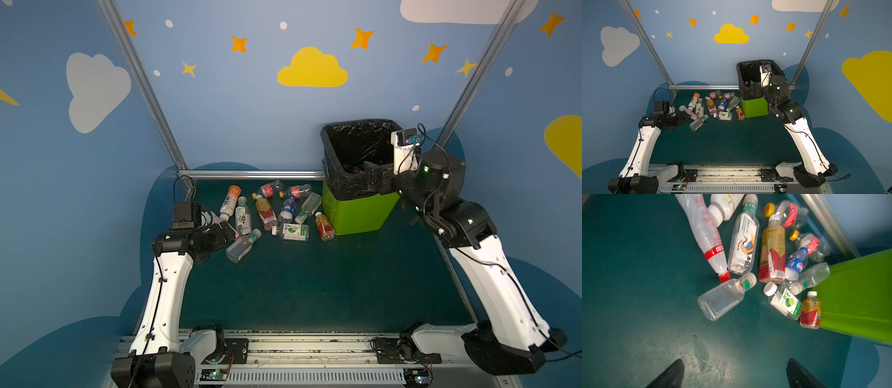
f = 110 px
(1) Teleop question: on the wrist feed, do I drive up or down to aim at the blue-labelled bottle located at (x=795, y=264)?
Solution: As shown by the wrist cam, the gripper reaches the blue-labelled bottle located at (x=795, y=264) in aim by moving up.
(2) Do I correct left or right to get aligned with the blue-labelled bottle located at (x=795, y=264)?
Solution: To reach the blue-labelled bottle located at (x=795, y=264), the hand has to go right.
(3) I want to know how far the blue-labelled bottle located at (x=795, y=264) is from the camera. (Unit: cm)
Solution: The blue-labelled bottle located at (x=795, y=264) is at a depth of 34.0 centimeters.
